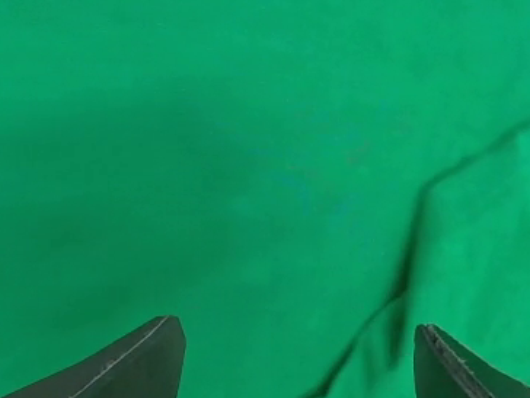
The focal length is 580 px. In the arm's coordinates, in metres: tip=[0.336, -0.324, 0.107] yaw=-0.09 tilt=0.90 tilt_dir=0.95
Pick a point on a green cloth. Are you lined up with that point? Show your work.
Green cloth: pixel (312, 134)
Spot straight below the gripper: (185, 285)
Error right in the image ≈ 0.055 m
Error up in the image ≈ 0.058 m
Image right, in the arm's axes = (cos(yaw), sin(yaw)) = (cos(-0.09), sin(-0.09)) = (0.996, -0.090)
Image up, in the arm's axes = (-sin(yaw), cos(yaw)) = (0.090, 0.996)
Move = error right × image right + error up × image up = 0.055 × (0.996, -0.090) + 0.058 × (0.090, 0.996) = (0.060, 0.053) m
New position = tip + move = (0.336, -0.324) + (0.060, 0.053) = (0.396, -0.271) m
Distance to move = √(0.060² + 0.053²) = 0.080 m
Lined up (within 0.02 m)? 0.080 ≥ 0.02, so no
